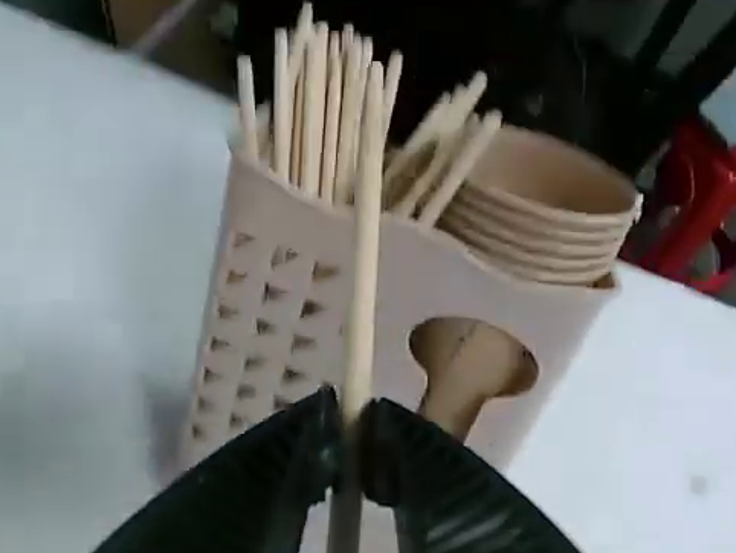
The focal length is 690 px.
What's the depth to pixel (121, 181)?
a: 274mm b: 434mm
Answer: b
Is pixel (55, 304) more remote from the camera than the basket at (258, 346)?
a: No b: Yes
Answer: b
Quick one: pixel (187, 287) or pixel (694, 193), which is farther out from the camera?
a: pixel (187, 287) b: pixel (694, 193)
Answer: b
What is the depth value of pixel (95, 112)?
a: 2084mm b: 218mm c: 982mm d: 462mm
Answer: d
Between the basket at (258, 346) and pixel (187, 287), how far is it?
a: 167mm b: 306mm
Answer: a
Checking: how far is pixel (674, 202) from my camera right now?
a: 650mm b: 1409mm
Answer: b
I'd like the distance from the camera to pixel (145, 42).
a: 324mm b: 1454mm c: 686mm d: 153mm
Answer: b
